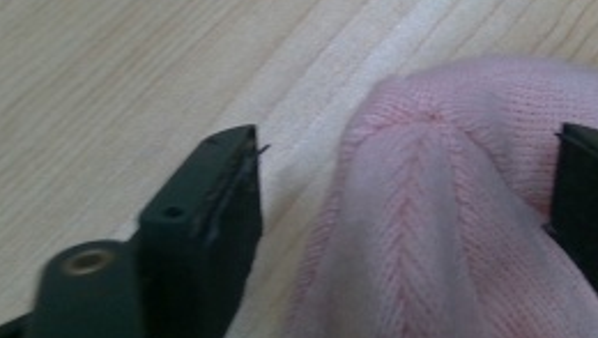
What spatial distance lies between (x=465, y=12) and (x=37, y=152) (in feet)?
0.402

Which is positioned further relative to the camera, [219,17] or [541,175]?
[219,17]

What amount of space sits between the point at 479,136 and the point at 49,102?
11.3cm

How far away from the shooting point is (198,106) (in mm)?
138

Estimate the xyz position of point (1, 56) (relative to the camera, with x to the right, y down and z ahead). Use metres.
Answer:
(-0.081, -0.031, 0.143)

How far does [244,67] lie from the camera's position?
13.8 centimetres

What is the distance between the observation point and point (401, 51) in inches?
5.34

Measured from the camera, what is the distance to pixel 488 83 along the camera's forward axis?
115mm

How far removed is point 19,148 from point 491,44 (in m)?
0.131

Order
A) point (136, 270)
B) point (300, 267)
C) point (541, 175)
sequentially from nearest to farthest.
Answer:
point (136, 270), point (541, 175), point (300, 267)

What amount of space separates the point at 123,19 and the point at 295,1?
48 millimetres

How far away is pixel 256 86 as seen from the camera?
0.137 metres

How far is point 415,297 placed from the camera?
0.088 meters

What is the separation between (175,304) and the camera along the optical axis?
0.072 metres

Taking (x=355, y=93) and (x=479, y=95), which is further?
(x=355, y=93)

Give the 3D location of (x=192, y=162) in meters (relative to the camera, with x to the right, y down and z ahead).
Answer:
(-0.018, -0.001, 0.086)

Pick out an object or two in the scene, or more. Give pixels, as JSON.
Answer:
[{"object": "pink hat", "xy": [419, 224]}]

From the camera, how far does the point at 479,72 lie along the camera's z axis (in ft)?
0.391
